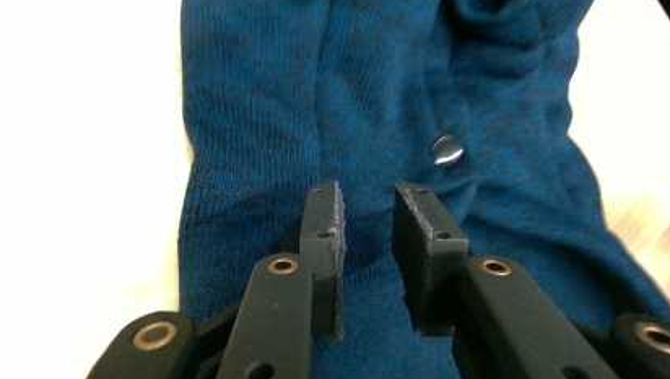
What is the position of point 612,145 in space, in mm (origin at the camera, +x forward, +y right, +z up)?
(229, 182, 29)

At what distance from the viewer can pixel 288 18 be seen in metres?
0.13

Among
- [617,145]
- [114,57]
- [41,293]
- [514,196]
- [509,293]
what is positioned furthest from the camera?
[617,145]

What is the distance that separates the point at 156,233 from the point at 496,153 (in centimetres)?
15.0

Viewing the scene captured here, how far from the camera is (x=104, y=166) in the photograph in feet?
0.36

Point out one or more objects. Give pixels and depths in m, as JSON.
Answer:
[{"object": "small shiny silver-grey button", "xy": [446, 148], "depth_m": 0.150}]

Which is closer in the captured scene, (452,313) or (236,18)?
(452,313)

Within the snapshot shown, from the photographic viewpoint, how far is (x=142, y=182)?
0.11m

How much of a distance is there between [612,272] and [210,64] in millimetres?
195

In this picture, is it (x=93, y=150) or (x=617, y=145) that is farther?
(x=617, y=145)

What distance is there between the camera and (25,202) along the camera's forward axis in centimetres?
10.0

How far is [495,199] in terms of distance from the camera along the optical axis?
162 millimetres

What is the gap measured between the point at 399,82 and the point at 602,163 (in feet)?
0.52

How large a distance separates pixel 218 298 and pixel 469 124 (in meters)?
0.14

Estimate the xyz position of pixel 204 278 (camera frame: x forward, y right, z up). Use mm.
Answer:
(90, -33, -23)

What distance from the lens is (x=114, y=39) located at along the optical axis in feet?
0.40

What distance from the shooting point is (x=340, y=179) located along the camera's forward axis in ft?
0.39

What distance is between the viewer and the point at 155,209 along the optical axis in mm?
113
